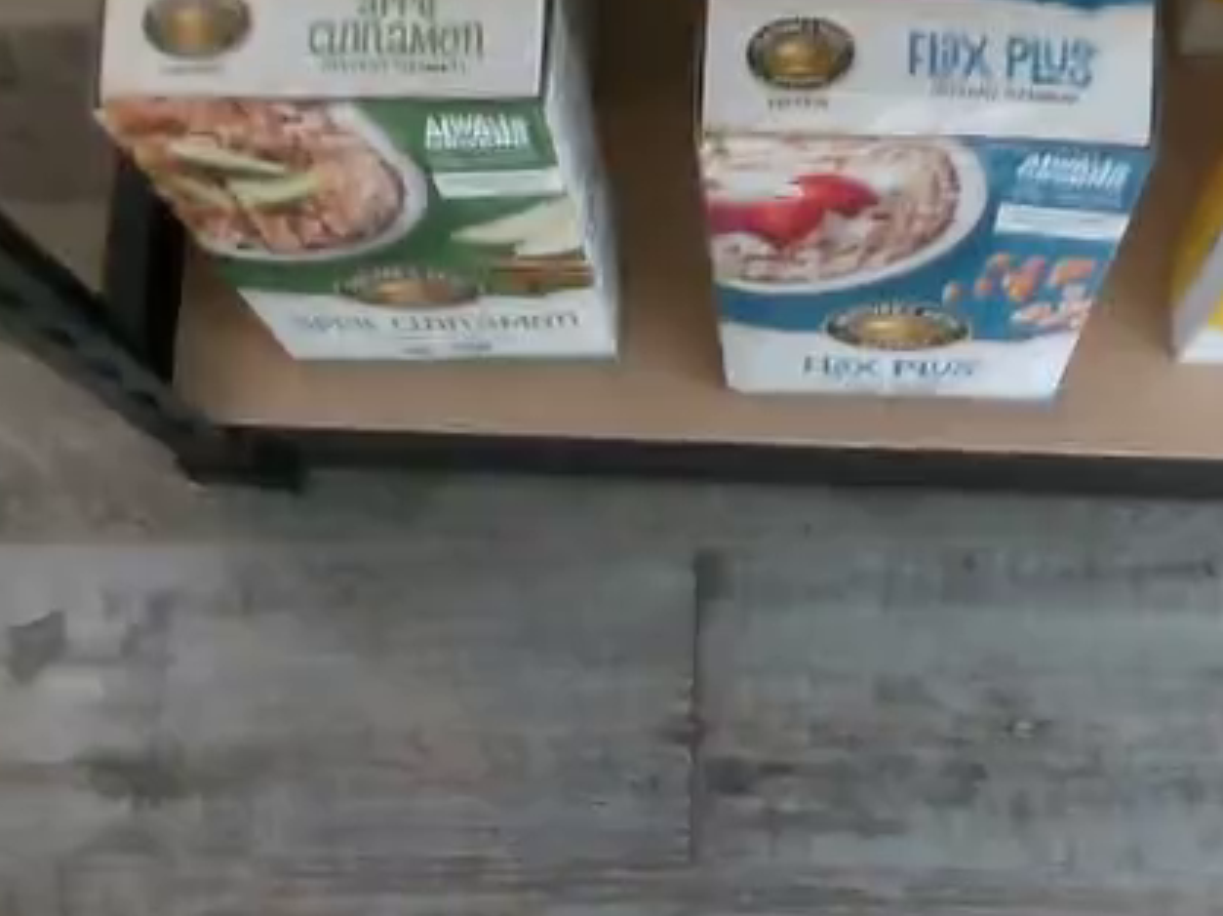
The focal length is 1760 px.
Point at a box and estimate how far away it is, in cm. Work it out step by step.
Location: (934, 112)
Opposite edges: (702, 160), (1144, 174)
Apparent size = sqrt((1144 - 702)^2 + (174 - 160)^2) = 442 px
Real size: about 12.1 cm
Distance from the camera = focal length * real size / apparent size = 1760 * 12.1 / 442 = 48.2 cm
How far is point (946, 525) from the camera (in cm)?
74.2
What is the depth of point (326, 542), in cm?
75.4
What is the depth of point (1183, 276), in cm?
65.3
